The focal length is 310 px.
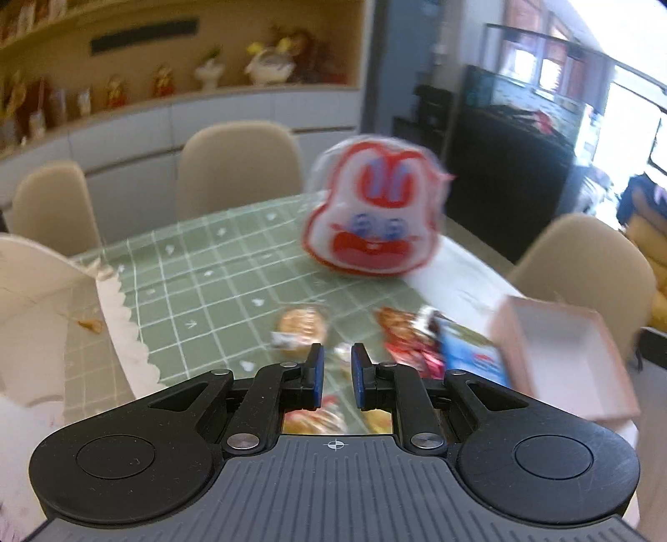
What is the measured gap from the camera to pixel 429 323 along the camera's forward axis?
15.83 inches

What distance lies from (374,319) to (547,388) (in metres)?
0.272

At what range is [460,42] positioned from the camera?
65.29 inches

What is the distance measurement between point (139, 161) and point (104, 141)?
178 mm

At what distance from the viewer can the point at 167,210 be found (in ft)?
3.684

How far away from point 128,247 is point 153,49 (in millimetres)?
1097

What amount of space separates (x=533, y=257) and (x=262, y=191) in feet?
2.652

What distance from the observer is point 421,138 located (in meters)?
2.043

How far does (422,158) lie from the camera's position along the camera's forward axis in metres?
0.394

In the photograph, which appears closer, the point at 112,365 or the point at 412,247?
the point at 112,365

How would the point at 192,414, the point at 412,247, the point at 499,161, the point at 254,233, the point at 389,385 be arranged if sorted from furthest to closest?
the point at 499,161 → the point at 254,233 → the point at 412,247 → the point at 389,385 → the point at 192,414

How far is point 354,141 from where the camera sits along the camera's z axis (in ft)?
1.260

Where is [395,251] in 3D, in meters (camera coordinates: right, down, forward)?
(0.091, -0.035, 0.451)

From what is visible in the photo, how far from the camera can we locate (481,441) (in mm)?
56

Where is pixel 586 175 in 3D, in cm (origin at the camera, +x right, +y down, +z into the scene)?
(177.5, -70.6, 157.0)

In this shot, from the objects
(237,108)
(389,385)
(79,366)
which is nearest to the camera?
(389,385)

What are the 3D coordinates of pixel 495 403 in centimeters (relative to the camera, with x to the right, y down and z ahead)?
(4.7, 3.7, 7.7)

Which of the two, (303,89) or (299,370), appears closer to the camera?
(299,370)

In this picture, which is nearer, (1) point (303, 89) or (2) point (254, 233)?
(2) point (254, 233)

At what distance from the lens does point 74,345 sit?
0.314 meters

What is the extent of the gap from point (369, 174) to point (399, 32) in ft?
9.357

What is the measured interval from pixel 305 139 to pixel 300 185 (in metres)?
0.475

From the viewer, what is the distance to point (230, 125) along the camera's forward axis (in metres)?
0.832
